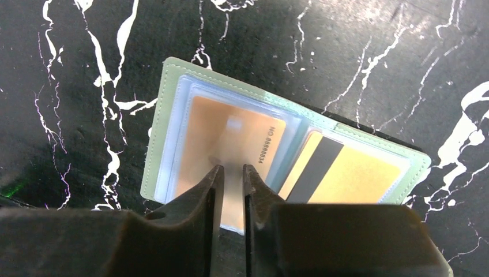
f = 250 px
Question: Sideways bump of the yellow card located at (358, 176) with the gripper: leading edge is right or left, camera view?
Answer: Right

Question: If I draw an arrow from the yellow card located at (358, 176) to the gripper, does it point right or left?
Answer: Left

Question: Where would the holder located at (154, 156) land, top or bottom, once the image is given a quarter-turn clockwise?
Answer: Top

